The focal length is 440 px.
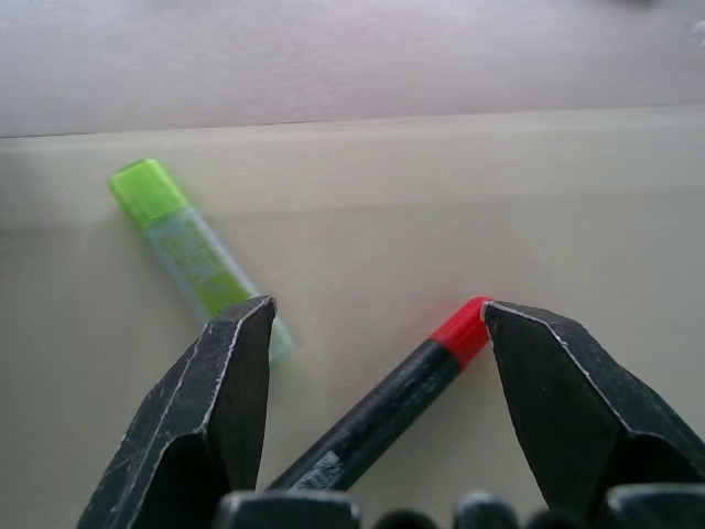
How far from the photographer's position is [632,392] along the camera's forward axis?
6.2 centimetres

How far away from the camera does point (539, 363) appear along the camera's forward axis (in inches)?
3.05

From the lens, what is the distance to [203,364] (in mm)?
68

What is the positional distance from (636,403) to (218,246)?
147 millimetres

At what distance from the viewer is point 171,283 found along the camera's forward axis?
0.542 ft

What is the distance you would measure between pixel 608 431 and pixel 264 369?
0.059 m

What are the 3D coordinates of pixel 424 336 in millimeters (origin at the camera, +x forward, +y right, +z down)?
(167, 30, 28)

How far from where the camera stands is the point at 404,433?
6.07 inches

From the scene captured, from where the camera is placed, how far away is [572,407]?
0.067m

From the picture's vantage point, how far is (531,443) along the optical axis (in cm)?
7.9

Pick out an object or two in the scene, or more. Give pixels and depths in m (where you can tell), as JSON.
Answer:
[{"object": "highlighter", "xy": [195, 252]}, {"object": "marker", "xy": [388, 406], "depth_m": 0.148}]

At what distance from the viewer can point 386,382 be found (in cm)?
15.3

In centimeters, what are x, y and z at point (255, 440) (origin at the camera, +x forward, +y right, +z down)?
(7.5, -1.6, 3.0)
